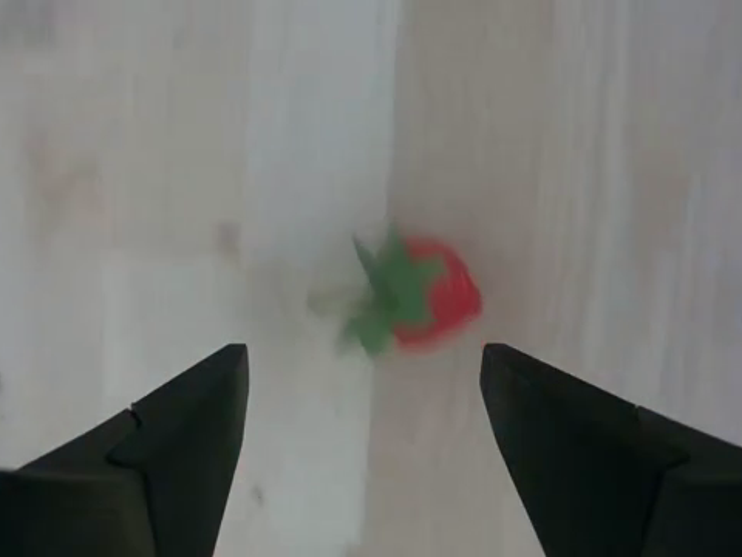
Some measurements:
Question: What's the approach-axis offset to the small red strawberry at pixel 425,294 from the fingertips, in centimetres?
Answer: Approximately 3.4 centimetres.

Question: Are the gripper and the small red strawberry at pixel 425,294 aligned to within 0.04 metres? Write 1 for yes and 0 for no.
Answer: 1

